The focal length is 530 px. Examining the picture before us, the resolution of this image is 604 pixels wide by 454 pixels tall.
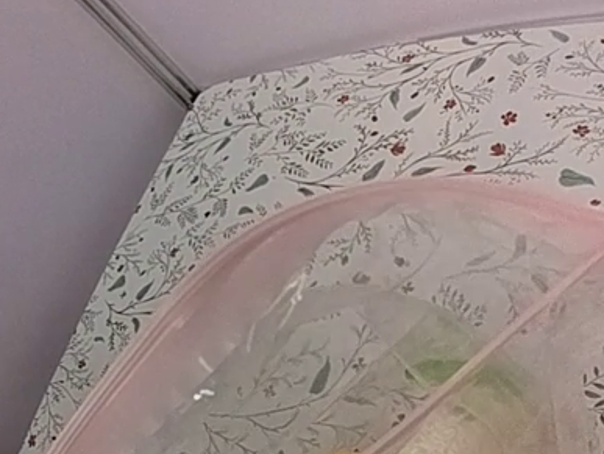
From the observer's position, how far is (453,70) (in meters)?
0.556

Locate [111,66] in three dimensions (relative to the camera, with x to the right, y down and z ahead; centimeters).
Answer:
(-29.0, -25.6, 77.1)

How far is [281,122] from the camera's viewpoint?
0.664 metres

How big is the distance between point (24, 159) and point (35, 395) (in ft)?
1.070

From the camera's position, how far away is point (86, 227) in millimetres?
726

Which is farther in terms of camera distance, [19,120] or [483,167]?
[19,120]

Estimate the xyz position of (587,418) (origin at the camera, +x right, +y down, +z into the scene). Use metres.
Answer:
(0.193, 0.121, 0.303)

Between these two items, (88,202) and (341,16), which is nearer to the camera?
(341,16)

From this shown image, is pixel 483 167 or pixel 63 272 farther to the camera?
pixel 63 272

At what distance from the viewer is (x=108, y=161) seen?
2.503 feet

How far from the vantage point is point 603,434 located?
0.292 metres

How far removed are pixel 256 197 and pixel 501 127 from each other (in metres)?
0.280

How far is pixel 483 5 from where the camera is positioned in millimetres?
560

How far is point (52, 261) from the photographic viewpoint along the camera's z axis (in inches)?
26.72

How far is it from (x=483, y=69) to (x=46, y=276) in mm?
609

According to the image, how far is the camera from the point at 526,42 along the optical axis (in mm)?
524

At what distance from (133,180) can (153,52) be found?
21.3 centimetres

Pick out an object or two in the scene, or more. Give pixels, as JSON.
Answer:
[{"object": "pink zipper", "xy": [419, 423]}]
